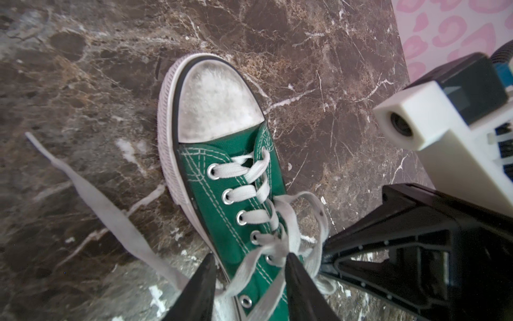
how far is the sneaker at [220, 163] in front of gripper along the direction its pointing Roughly 0.038 meters.
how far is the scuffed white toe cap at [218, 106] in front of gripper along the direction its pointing Roughly 0.056 meters.
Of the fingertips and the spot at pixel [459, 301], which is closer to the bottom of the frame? The spot at pixel [459, 301] is nearer the bottom of the frame than the fingertips.
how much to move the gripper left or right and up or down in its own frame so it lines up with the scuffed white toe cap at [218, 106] The gripper should go 0.018 meters left and 0.065 meters up.
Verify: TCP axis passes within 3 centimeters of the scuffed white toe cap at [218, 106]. No.
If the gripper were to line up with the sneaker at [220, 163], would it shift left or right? Left, I think.
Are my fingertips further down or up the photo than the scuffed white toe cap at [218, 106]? The fingertips are further down in the photo.
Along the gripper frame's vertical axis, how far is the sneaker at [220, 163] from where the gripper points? The up/down move of the end effector in its own frame that lines it up with the sneaker at [220, 163] is 0.036 meters up.
